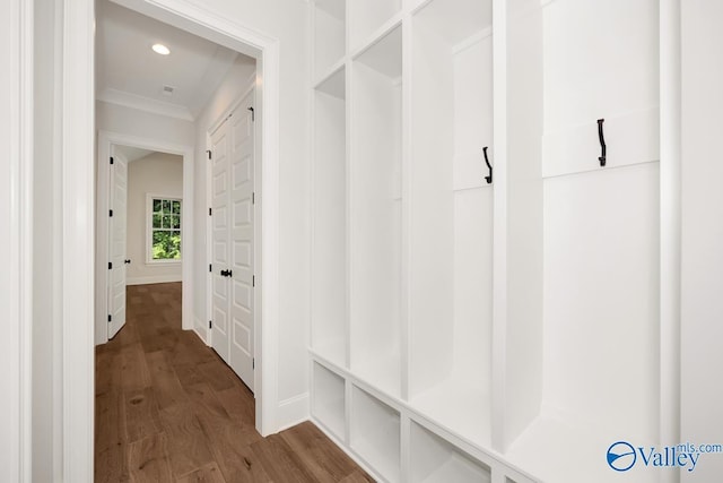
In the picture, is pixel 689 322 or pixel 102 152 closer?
pixel 689 322

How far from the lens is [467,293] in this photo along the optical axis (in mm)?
1573

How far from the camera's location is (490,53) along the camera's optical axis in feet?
4.91

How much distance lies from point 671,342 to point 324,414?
1.81 m

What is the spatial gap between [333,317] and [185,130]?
351cm

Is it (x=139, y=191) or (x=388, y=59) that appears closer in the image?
(x=388, y=59)

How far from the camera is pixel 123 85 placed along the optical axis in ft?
11.1

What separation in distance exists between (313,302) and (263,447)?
0.87m

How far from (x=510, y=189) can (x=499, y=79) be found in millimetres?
398

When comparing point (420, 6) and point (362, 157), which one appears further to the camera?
point (362, 157)

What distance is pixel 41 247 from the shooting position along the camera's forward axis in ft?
3.94

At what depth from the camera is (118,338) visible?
12.0 feet

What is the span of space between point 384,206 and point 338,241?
17.9 inches

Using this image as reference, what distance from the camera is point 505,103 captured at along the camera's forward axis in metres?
1.09

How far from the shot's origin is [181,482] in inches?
59.3

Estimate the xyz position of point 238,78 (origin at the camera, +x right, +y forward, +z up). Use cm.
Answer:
(-114, 282, 151)

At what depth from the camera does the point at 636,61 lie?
108 cm

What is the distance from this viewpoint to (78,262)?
1.33 m

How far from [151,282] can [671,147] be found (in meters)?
9.42

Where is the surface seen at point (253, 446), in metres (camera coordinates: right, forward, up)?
(-0.63, 1.78, -1.20)

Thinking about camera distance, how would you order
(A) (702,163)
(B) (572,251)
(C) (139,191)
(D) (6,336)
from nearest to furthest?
(A) (702,163) < (D) (6,336) < (B) (572,251) < (C) (139,191)

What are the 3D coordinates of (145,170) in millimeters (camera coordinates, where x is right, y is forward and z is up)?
(-5322, 7480, 1751)

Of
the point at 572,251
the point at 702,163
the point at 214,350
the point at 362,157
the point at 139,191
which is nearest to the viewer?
the point at 702,163
